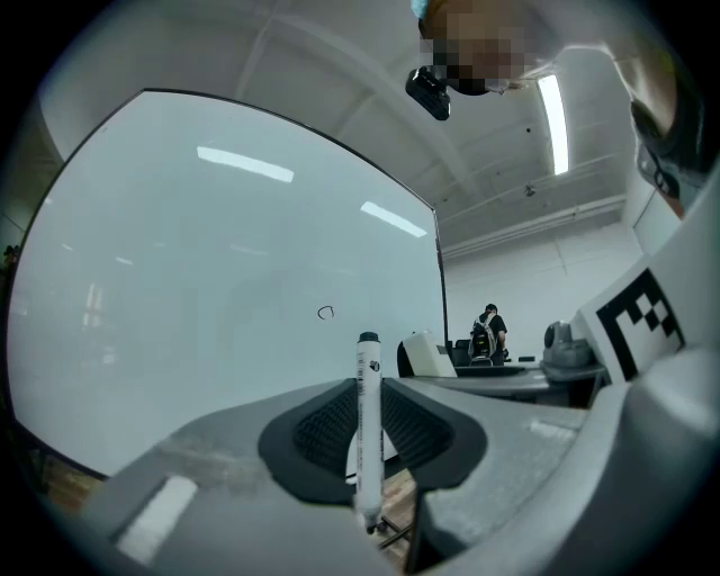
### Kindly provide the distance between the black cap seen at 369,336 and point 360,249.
14.3 inches

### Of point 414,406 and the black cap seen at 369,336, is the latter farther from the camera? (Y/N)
Y

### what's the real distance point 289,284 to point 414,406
12.1 inches

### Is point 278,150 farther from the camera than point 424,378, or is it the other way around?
point 278,150

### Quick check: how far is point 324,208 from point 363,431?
17.0 inches

